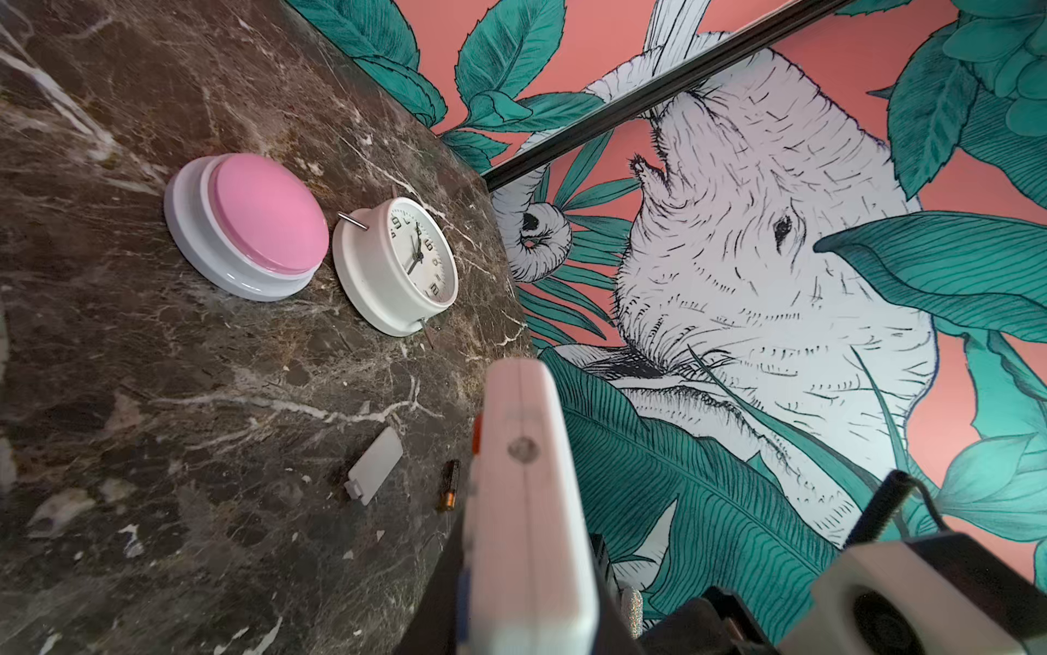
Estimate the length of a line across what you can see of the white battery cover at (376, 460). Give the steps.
Real size ≈ 6.1 cm
Edge pixels: (351, 497), (397, 432)
Size in the image = √((397 - 351)² + (497 - 432)²) = 80 px
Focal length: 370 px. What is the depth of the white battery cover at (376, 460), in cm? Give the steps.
Depth = focal length × real size / size in the image = 370 × 6.1 / 80 = 28.2 cm
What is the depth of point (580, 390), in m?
0.747
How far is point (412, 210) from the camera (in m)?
0.344
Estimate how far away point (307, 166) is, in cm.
30.8
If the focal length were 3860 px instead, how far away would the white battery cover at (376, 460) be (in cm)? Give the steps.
Depth = focal length × real size / size in the image = 3860 × 6.1 / 80 = 294.3 cm
